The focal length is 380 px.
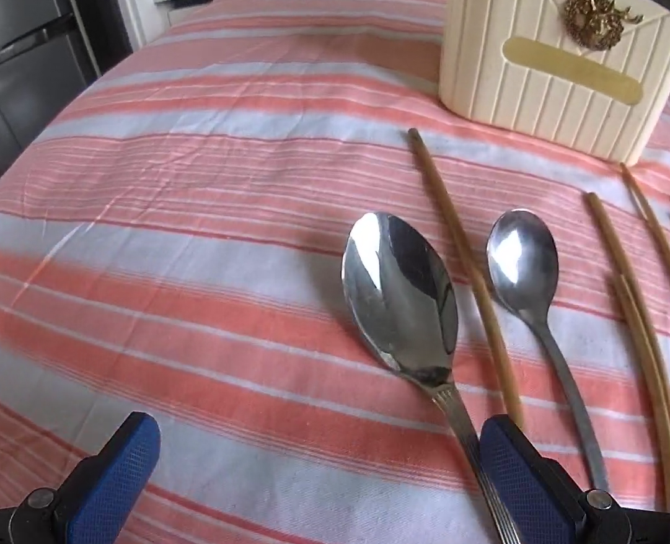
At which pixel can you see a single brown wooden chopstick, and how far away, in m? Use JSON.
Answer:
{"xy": [475, 283], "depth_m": 0.150}

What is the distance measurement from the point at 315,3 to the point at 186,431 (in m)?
0.509

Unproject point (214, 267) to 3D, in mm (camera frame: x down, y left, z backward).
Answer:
(-3, 52, -159)

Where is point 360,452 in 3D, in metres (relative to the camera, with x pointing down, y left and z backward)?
(0.058, -0.009, -0.114)

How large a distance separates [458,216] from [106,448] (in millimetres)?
168

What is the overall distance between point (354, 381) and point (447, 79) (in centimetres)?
20.5

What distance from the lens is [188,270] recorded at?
159 mm

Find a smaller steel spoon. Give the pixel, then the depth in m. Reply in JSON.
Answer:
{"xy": [523, 263], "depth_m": 0.140}

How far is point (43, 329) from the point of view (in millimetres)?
141

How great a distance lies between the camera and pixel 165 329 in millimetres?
141

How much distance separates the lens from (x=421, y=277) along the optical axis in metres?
0.138

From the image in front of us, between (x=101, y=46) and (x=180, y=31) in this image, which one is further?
(x=101, y=46)

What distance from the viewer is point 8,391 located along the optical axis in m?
0.121

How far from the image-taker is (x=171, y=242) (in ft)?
0.554

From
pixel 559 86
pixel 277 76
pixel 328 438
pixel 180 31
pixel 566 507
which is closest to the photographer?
pixel 566 507

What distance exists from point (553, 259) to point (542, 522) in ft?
0.362

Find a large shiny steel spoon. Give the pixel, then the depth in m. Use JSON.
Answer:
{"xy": [401, 301], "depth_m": 0.135}

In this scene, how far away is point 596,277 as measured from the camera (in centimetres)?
15.2

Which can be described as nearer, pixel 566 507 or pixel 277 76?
pixel 566 507

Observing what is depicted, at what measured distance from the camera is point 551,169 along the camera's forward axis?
19.9 cm
